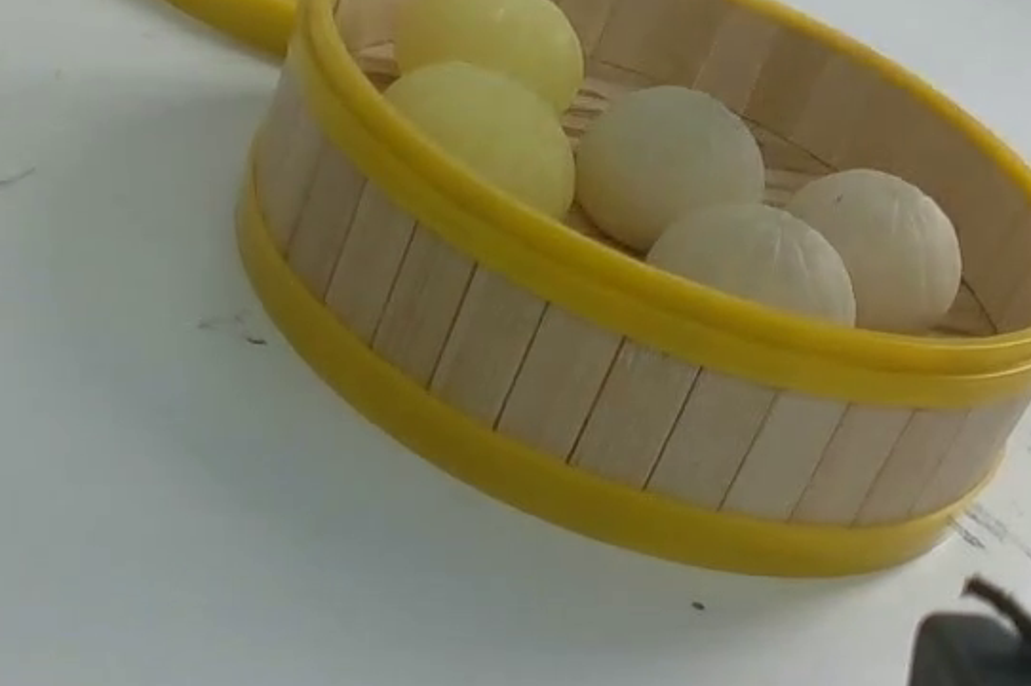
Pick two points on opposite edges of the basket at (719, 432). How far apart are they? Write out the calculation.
Real size ≈ 19.8 cm
Opposite edges: (270, 105), (1026, 407)
Size in the image = sqrt((1026 - 270)^2 + (407 - 105)^2) = 814 px
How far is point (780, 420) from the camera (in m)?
0.376
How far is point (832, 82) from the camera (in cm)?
54.5
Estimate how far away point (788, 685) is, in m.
0.372
